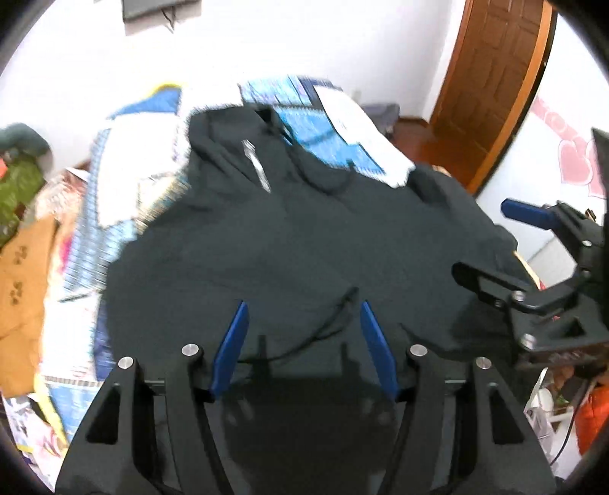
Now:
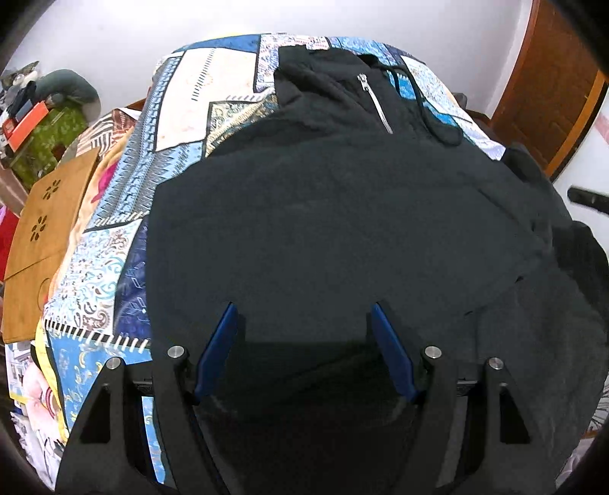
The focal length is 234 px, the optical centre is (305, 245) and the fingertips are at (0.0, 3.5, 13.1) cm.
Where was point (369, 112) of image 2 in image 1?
[252, 179]
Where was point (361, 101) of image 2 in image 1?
[245, 170]
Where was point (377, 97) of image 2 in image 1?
[261, 161]
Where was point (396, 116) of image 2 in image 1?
[276, 177]
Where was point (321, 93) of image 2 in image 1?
[216, 166]
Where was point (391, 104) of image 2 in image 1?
[273, 165]
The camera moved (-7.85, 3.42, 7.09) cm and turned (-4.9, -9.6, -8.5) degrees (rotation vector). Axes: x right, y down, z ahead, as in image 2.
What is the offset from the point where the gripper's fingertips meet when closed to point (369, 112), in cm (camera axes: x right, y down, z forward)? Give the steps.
In image 1: (252, 179)
Lens distortion: too large to triangulate
Depth by eye ≈ 23.3 cm
Right of the camera ≈ 7.5 cm
Down from the camera ≈ -15.4 cm
Offset = (right, down, depth) − fingertips = (7.5, -15.4, 23.3) − (0.0, 3.5, 13.1) = (7.5, -18.9, 10.2) cm
Between the fingers? no
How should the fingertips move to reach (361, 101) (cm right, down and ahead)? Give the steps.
In image 1: (245, 170)
Lens distortion: too large to triangulate
Depth by eye ≈ 23.6 cm
Right of the camera ≈ 6.8 cm
Down from the camera ≈ -17.2 cm
Offset = (right, down, depth) − fingertips = (6.8, -17.2, 23.6) − (0.0, 3.5, 13.1) = (6.8, -20.7, 10.5) cm
Between the fingers? no
